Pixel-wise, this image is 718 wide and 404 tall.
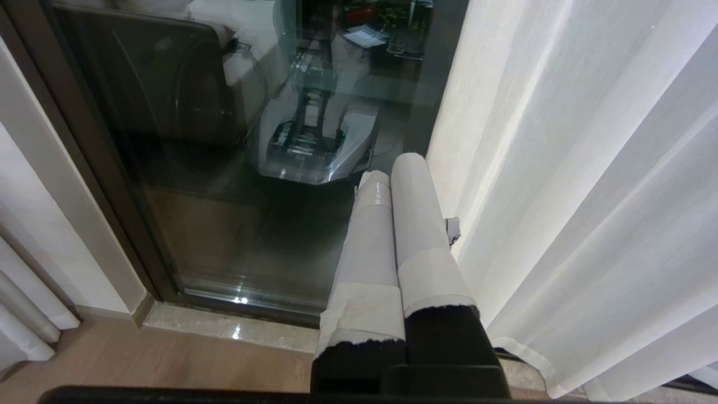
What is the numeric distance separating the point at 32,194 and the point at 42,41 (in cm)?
34.3

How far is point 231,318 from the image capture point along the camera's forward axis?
1.135m

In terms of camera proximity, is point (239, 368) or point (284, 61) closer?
point (284, 61)

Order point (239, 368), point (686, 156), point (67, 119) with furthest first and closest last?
point (239, 368) → point (67, 119) → point (686, 156)

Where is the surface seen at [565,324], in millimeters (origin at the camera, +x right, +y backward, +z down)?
(489, -865, 291)

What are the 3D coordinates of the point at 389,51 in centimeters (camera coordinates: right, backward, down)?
(4.2, -55.7, -23.4)

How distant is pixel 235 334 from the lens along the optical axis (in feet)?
3.603

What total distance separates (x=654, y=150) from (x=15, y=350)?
156.2cm

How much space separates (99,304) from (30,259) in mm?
221

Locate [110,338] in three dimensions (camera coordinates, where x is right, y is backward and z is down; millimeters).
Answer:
(-779, -1102, 417)

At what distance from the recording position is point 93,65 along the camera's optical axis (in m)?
0.647

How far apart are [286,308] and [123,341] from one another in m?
0.510

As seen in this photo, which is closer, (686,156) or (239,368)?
(686,156)

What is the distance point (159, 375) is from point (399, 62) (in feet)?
3.489

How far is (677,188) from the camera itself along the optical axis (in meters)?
0.545

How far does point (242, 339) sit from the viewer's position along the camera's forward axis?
1.090 m

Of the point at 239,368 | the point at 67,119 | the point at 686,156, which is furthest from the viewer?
the point at 239,368

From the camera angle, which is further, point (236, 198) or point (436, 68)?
point (236, 198)

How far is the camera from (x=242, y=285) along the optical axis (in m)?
1.092

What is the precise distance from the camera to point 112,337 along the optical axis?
1104 millimetres

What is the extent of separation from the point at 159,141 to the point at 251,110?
0.241m

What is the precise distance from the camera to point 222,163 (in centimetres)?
77.3

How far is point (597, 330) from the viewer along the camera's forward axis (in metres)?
0.797
